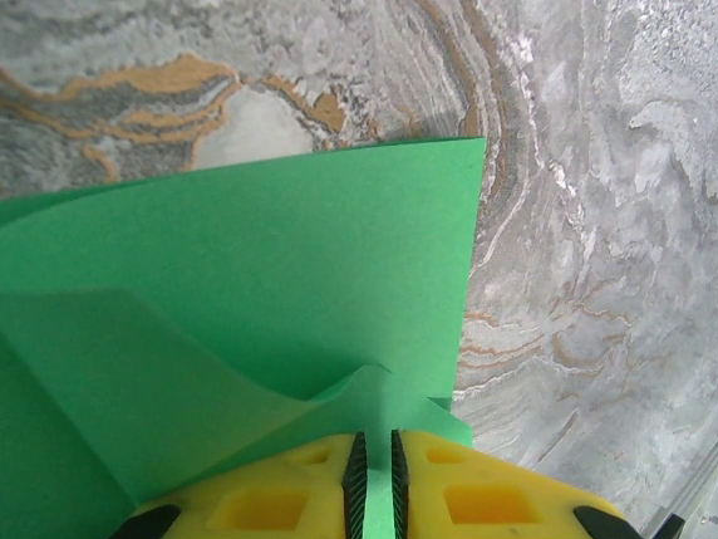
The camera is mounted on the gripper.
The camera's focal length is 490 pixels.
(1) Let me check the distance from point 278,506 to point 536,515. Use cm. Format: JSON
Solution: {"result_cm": 3.5}
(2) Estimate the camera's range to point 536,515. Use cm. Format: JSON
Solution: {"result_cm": 6.0}
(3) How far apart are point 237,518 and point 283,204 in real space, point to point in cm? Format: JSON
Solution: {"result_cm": 4.2}
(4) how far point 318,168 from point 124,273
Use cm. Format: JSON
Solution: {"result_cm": 2.7}
